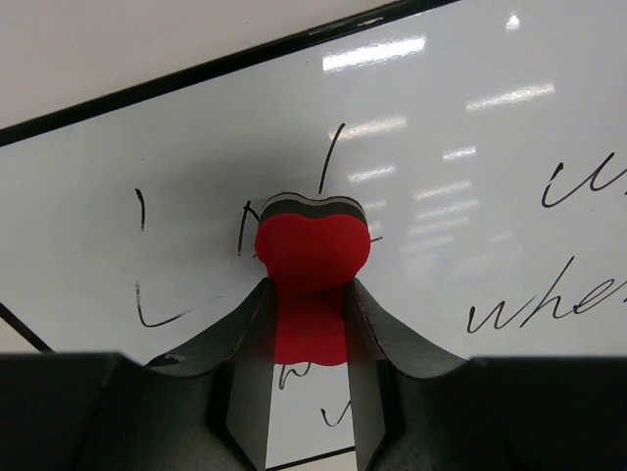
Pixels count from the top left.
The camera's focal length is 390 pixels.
<question>Of the two, the red eraser near (313,250) and the point at (512,53), which one is farther back?</question>
<answer>the point at (512,53)</answer>
<question>How far would I have to move to get from the red eraser near (313,250) to the point at (341,323) in a straight line (centimetres)?</question>
<answer>3.3 centimeters</answer>
<question>I'd like to know the distance between the point at (275,393) and the point at (128,227). [centimetres]</question>
<answer>14.1 centimeters</answer>
<question>Find out if the point at (341,323) is farther than 9.4 centimeters from the camera</question>
<answer>yes</answer>
<question>distance from the point at (374,357) to the point at (434,258) (centimetres)?</question>
<answer>13.3 centimeters</answer>
<question>At what distance from the camera does the point at (374,357) appear (centimetres)?</question>
<answer>7.6 centimeters</answer>
